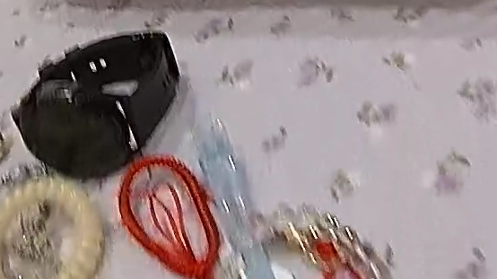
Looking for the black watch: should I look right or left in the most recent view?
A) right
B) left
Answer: B)
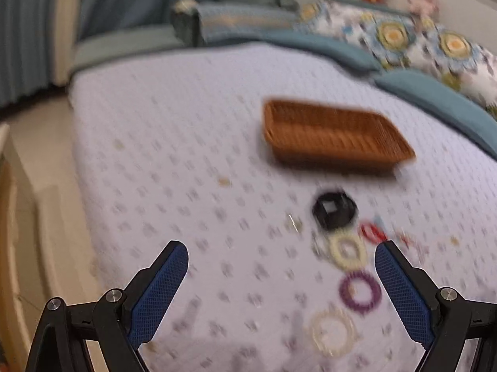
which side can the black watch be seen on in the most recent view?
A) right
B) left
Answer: A)
